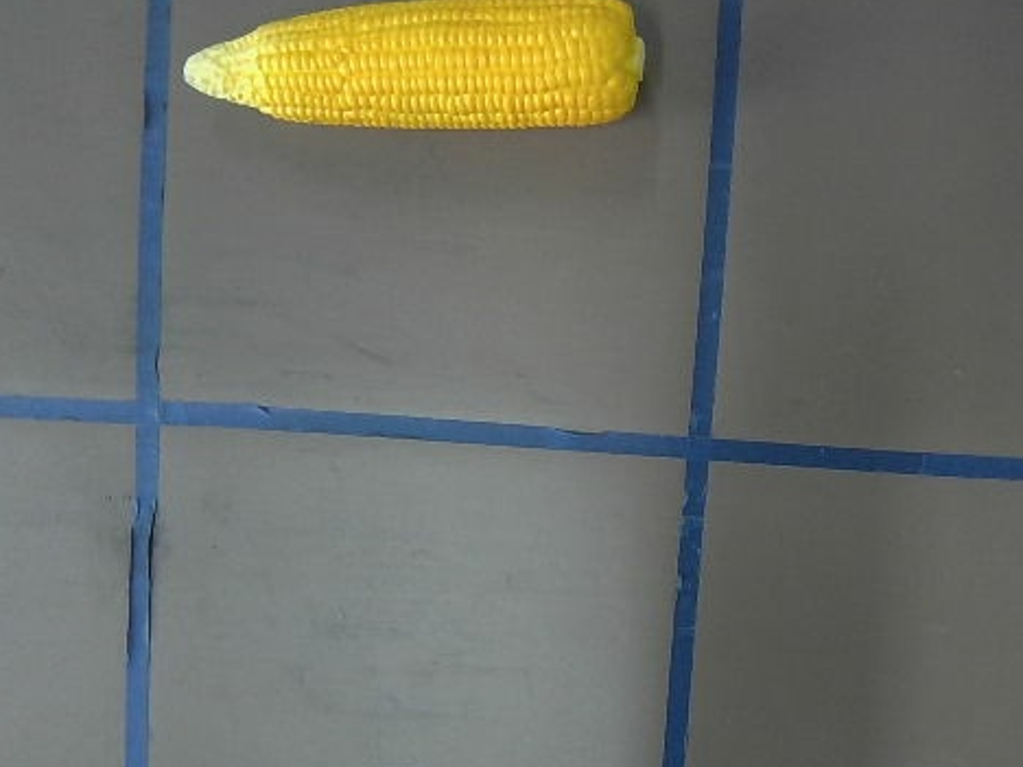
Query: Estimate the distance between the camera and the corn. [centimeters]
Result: 38.3 cm
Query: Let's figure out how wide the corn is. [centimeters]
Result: 4.8 cm
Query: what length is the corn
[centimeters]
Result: 18.4 cm
